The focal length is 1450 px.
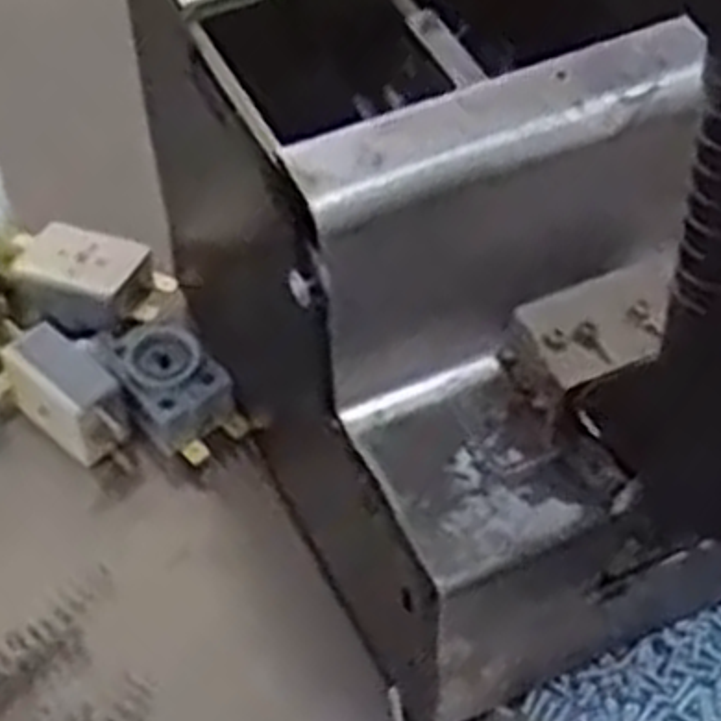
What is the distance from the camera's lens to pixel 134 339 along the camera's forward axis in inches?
17.67

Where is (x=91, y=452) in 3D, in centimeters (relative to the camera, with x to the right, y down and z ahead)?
(-8.0, 2.7, 43.5)

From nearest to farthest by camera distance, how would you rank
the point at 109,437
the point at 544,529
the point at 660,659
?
the point at 544,529 → the point at 660,659 → the point at 109,437

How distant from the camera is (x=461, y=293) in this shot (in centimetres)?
35.7

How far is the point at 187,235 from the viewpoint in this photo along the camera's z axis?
0.451 m

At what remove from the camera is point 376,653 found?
39.4cm

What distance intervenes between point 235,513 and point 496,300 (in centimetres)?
11.9

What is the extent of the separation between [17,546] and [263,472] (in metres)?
0.074

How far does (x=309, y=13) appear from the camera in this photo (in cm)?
41.6

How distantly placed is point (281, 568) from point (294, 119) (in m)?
0.130

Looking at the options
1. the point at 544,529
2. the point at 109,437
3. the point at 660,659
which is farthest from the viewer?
the point at 109,437

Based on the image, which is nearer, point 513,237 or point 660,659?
point 513,237

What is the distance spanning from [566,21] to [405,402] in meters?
0.127

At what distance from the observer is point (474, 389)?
350 mm

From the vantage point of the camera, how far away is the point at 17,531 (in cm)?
42.4

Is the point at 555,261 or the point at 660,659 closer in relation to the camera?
the point at 555,261

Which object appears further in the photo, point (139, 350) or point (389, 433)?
point (139, 350)

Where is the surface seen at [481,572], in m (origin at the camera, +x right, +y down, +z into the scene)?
(0.027, 0.047, 0.322)

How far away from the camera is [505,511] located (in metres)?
0.331

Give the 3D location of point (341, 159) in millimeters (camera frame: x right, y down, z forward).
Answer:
(-4, -44, 314)

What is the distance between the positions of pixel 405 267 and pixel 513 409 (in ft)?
0.147

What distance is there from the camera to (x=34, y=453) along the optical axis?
17.72 inches

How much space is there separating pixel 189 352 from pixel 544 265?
0.136m
